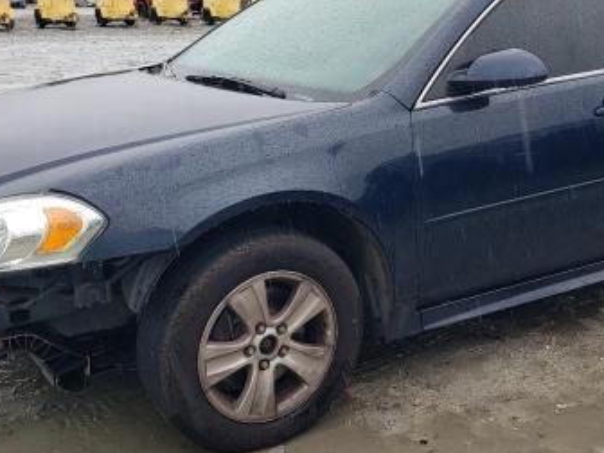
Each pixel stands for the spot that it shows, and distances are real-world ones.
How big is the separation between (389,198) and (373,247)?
0.58ft

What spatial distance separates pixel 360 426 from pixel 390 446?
0.56ft

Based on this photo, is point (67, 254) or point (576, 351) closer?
point (67, 254)

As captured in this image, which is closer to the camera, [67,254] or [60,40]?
[67,254]

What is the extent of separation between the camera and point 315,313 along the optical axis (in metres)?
3.07

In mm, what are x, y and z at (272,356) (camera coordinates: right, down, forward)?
(-94, 419, 3021)

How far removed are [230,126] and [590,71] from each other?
154cm

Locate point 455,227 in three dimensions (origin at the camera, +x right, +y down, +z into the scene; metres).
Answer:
(0.55, 0.00, 3.28)

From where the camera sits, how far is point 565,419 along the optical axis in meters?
3.20

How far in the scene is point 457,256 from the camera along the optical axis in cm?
331

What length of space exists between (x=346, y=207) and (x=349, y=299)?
32cm

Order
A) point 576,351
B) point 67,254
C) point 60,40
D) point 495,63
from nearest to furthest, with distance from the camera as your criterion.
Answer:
1. point 67,254
2. point 495,63
3. point 576,351
4. point 60,40

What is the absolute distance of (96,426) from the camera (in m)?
3.27

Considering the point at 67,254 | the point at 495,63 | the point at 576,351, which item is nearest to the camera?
the point at 67,254

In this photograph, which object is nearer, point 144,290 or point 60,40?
point 144,290

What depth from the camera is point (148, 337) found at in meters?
2.86

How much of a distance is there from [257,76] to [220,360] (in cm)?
123

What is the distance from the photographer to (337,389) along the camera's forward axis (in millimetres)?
3192

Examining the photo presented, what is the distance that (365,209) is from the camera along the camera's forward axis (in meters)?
3.07

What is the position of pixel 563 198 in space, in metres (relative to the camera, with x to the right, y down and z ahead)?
(1.01, -0.11, 3.50)

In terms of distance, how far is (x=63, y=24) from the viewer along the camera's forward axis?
96.8 ft

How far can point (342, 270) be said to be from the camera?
3070mm

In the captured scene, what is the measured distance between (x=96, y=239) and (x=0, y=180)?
1.25 feet
